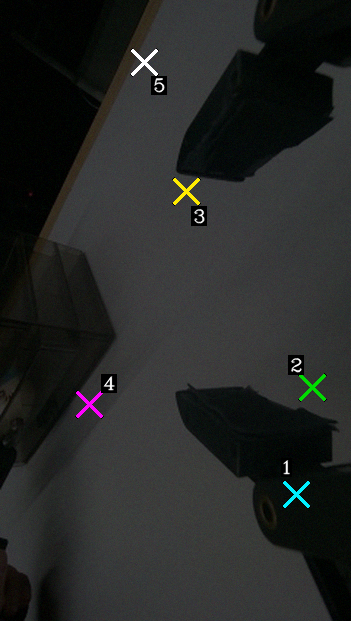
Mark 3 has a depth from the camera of 24.6 cm.
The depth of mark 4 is 29.8 cm.
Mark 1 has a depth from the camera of 5.4 cm.
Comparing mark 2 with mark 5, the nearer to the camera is mark 2.
